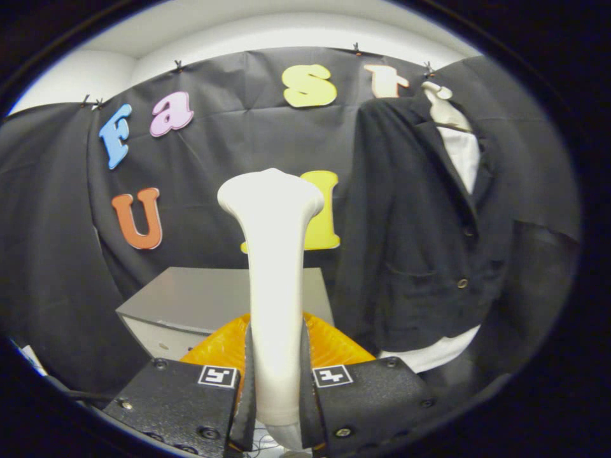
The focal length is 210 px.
1. Camera-to-black jacket at pixel 421,235 range (centimetres)?
29.3cm.
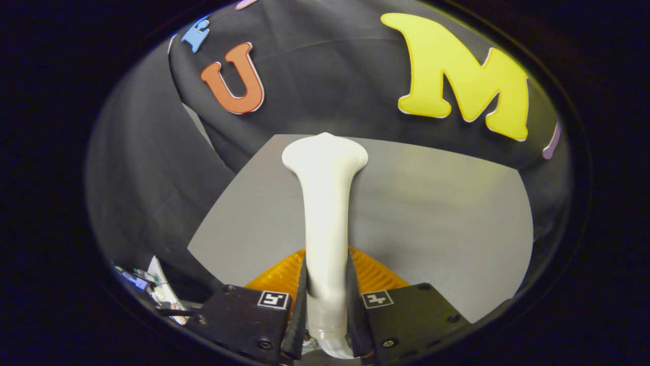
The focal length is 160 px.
2. Camera-to-point at 261,110 range (centimetres)?
37.8cm.
